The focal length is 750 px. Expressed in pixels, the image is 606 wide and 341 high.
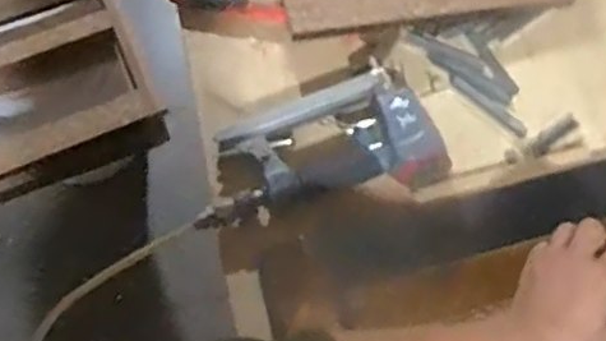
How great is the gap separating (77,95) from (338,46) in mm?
602

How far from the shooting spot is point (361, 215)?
2.375ft

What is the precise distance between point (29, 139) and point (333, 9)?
2.012 feet

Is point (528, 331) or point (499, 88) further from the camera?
point (499, 88)

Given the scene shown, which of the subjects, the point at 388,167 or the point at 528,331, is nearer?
the point at 528,331

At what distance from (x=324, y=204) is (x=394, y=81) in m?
0.15

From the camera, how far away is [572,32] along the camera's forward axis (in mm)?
794

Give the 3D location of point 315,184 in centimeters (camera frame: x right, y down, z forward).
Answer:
(1.3, 1.3, 71.9)

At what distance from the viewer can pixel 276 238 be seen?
72.3 cm

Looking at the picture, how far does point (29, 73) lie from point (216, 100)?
0.57m

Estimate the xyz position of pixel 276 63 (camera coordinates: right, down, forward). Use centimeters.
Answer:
(-2.8, -11.5, 80.1)

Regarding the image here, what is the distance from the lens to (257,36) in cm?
81.2

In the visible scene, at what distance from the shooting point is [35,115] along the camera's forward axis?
1.25m

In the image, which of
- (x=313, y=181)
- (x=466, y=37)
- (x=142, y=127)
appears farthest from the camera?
(x=142, y=127)

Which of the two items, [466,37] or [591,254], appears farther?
[466,37]

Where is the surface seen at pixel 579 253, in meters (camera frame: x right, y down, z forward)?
(0.217, 0.065, 0.581)

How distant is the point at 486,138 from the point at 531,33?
0.459 feet

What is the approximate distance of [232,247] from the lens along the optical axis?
0.72 metres

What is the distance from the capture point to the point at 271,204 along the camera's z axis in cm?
71.6

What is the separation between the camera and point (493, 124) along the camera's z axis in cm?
75.6

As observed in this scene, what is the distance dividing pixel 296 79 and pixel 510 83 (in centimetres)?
22.6

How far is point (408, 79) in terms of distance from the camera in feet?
2.54

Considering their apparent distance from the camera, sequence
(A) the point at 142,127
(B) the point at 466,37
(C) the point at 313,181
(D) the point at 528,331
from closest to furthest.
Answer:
(D) the point at 528,331 < (C) the point at 313,181 < (B) the point at 466,37 < (A) the point at 142,127
